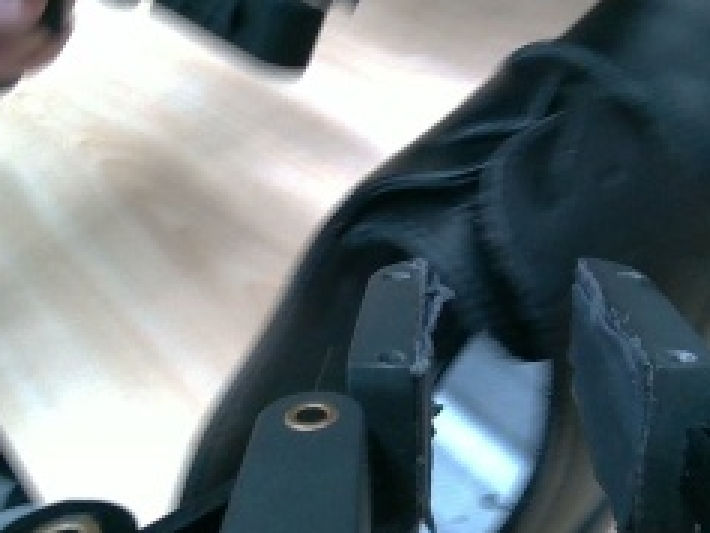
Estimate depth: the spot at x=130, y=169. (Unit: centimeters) 36.9 cm
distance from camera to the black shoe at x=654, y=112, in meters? 0.139 m
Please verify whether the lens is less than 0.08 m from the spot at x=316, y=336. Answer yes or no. no
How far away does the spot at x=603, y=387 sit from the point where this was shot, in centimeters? 8.2 cm
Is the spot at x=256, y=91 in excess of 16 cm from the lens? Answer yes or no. yes
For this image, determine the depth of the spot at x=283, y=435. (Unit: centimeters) 7.1 cm
